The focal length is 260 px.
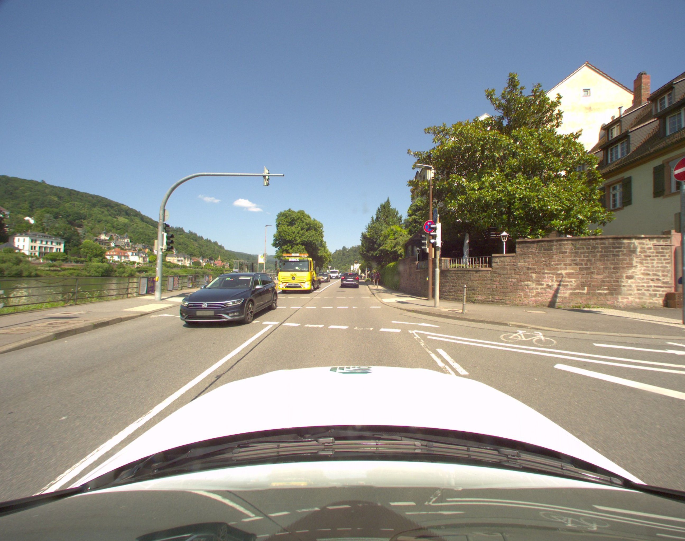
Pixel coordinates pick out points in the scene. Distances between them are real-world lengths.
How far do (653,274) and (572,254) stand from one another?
2.43m

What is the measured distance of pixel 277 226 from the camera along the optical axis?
63575 mm

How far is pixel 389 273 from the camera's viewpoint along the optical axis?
80.8ft

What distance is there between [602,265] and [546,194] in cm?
317

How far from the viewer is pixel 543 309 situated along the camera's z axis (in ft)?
28.5

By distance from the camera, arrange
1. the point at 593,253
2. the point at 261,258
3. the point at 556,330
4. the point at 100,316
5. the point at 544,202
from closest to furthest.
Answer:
the point at 556,330 → the point at 100,316 → the point at 593,253 → the point at 544,202 → the point at 261,258

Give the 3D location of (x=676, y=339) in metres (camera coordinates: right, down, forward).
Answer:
(6.61, 1.39, 5.14)

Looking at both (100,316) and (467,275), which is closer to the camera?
(100,316)

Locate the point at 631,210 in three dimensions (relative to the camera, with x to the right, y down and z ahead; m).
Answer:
(14.38, -2.92, 12.97)

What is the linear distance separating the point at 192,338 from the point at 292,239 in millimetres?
57479

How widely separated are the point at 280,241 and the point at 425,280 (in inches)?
2114

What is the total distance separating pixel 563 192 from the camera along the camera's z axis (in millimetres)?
10396

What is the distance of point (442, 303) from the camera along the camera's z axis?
35.2 feet

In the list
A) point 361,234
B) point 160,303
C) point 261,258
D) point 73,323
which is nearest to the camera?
point 73,323

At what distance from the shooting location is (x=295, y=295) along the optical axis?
17646 mm

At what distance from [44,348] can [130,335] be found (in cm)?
136

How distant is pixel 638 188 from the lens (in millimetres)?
12696

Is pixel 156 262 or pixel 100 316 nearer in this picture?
pixel 100 316

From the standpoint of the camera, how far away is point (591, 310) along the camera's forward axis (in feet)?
27.1

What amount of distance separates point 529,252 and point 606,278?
92.5 inches

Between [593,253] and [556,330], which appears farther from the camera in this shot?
[593,253]

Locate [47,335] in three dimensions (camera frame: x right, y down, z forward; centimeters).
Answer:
(-670, 146, 573)

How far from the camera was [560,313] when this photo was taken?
783 cm
